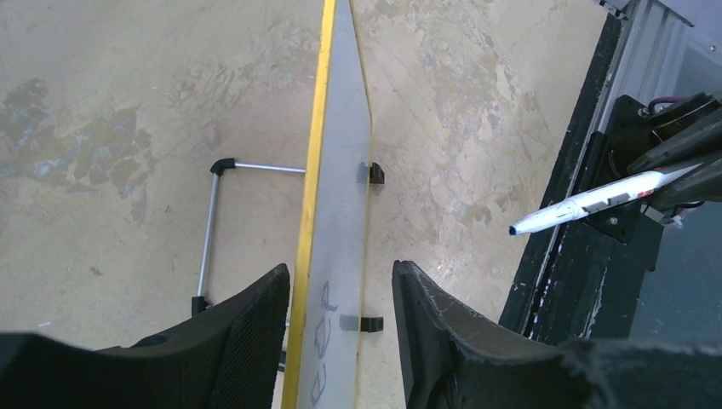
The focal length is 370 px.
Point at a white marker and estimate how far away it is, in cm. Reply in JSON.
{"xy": [640, 185], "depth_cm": 15.9}
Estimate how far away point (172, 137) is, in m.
0.359
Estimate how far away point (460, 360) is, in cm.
6.2
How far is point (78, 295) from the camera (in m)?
0.311
